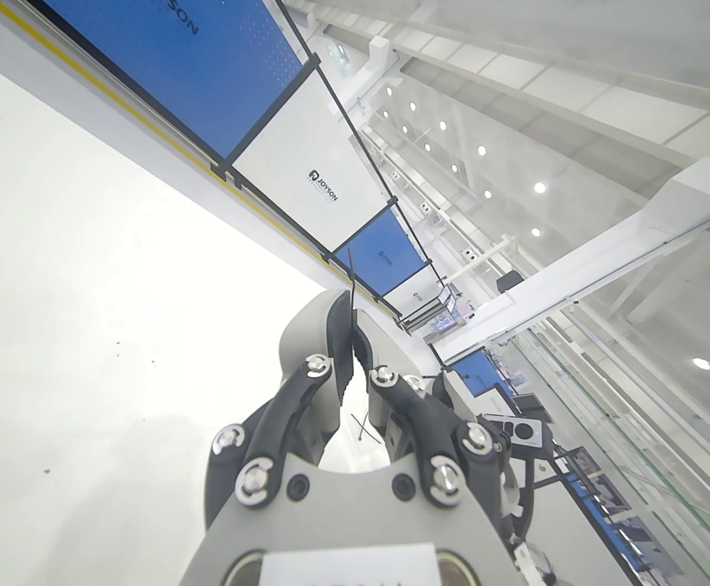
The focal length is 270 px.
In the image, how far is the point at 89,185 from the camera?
266 mm

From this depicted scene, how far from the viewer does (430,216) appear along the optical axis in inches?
213.63

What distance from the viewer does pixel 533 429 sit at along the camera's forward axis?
0.269 metres

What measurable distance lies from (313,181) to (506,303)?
283.7cm

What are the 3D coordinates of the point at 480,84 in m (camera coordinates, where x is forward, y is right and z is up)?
(3.696, 1.957, 3.422)

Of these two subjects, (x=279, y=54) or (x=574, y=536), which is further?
(x=279, y=54)

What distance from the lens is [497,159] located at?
4.074m

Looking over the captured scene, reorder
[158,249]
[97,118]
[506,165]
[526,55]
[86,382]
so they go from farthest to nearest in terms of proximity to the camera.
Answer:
[506,165] → [526,55] → [97,118] → [158,249] → [86,382]

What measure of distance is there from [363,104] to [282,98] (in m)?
4.556

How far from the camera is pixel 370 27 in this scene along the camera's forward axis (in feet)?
16.015

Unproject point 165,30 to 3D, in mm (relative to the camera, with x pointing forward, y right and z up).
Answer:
(1392, -1095, 1658)

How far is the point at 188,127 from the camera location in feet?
5.809

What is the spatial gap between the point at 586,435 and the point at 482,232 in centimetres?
381.5

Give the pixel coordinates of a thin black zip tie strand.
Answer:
[350,273]

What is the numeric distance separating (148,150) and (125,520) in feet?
6.723

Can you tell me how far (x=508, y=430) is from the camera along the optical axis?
0.930 ft

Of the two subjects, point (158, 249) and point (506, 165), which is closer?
point (158, 249)

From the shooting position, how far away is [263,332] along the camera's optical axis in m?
0.374
